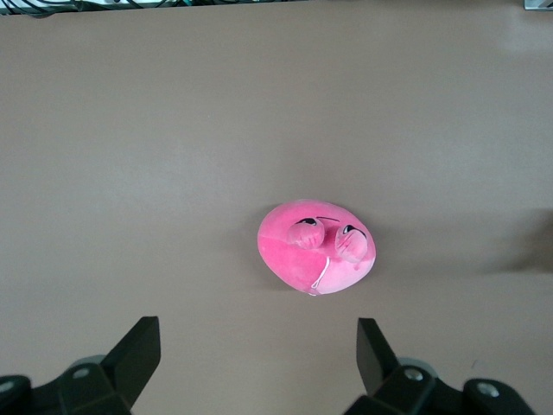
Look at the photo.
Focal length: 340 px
Would the pink toy make it through a 32 cm-wide passage? Answer yes or no.
Answer:
Yes
